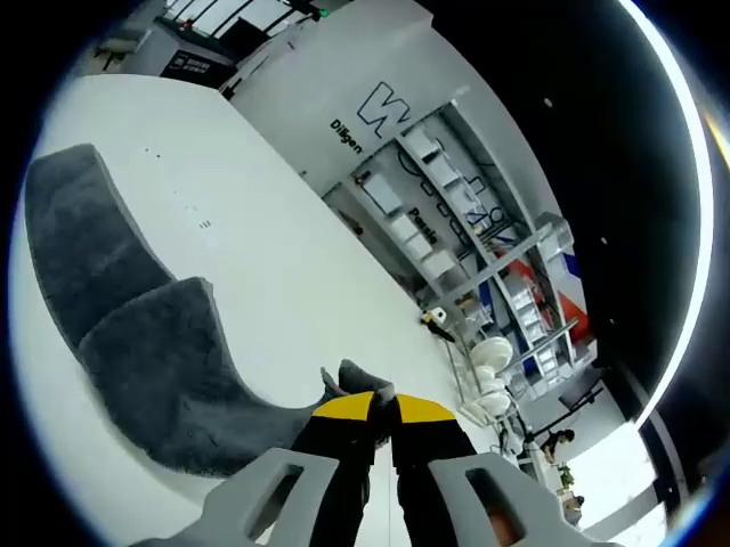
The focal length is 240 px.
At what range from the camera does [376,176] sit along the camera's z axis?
203.6cm

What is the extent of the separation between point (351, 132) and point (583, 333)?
5.01m

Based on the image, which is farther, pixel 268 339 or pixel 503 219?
pixel 503 219

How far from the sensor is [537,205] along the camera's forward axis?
7.982ft

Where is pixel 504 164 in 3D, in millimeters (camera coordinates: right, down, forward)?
(1430, -1358, 2220)

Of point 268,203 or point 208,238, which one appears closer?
point 208,238

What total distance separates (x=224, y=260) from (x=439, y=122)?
2.51 meters

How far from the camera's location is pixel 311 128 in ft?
6.69

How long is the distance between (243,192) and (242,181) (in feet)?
0.15

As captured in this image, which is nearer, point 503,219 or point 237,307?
point 237,307

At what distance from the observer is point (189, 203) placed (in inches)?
11.91

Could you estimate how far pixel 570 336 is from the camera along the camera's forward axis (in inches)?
131.53

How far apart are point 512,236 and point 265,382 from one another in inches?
118.24

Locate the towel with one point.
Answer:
[136, 331]

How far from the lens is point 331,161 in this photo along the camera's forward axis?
2240mm

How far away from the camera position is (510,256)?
6.630 feet

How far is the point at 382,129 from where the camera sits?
208.9 centimetres

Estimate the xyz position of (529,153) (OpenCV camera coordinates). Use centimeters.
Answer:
(179.7, -156.0, 213.8)
